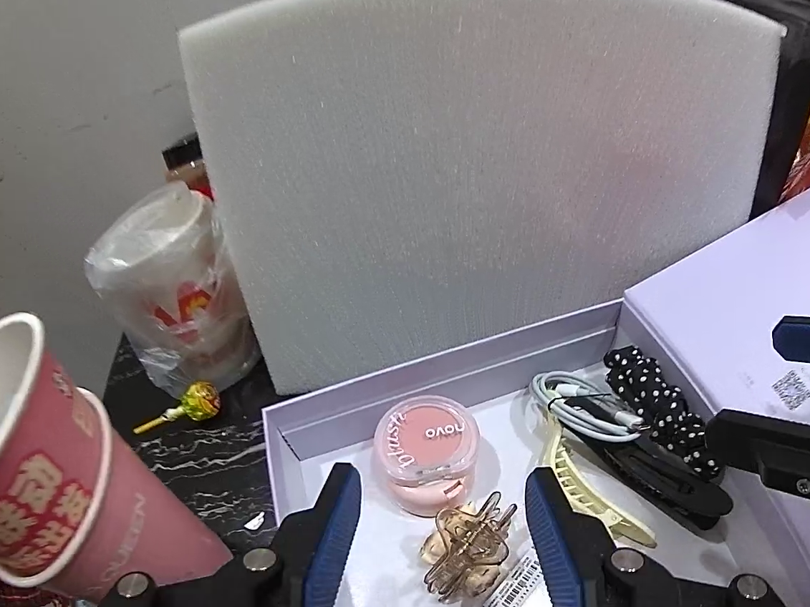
Prompt: If the lollipop were in the middle of the frame, which direction, right or left, would the camera turn to put the black polka-dot hair clip located at (663, 423) there instead?
Response: right

Prompt: Looking from the camera, where would a wedge on the black polka-dot hair clip located at (663, 423) stop it from drifting sideways into the pink round compact, right or left?
Response: left

Prompt: Would cropping away the left half of the photo leave the bagged cup in it?
Response: no

Prompt: Pushing the cream hair clip located at (591, 494) away from the lollipop: left or right, camera view?
Response: right

Prompt: If the camera were level and pointing due south, would the bagged cup be toward the west or east?
Response: east

Prompt: Starting from the middle of the photo, should the arm slide left or right to avoid the box lid?
Response: left

